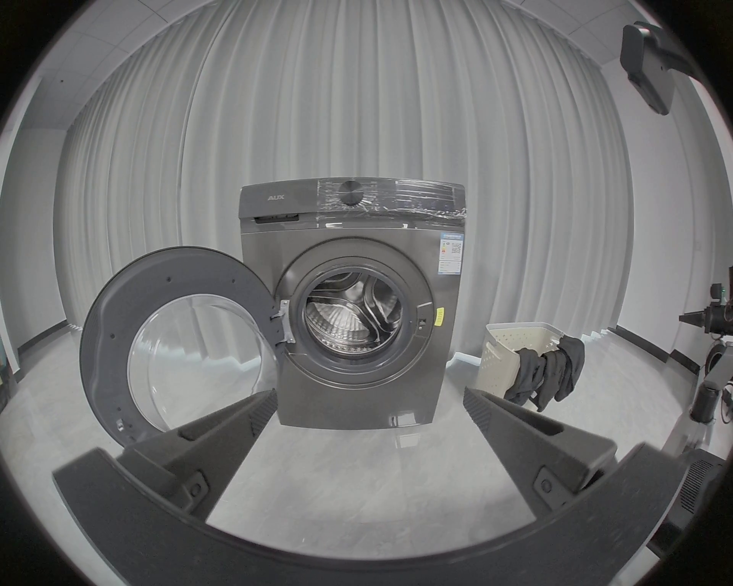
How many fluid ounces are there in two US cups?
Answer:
Two US cups hold 16 US fluid ounces.
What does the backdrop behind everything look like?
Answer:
Pale grey curtain with vertical folds
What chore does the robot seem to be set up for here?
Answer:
It seems to be set up to load dark clothes into a washing machine.
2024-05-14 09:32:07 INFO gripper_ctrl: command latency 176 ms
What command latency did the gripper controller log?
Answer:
The gripper controller logged a command latency of 176 ms.
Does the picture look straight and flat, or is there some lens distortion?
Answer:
Strong fisheye distortion with dark corners
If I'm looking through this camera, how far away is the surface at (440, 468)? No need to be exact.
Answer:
The depth of the surface at (440, 468) is 0.50 meters.
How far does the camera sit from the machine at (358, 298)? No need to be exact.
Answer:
The distance from the camera to the machine at (358, 298) is 0.82 meters.
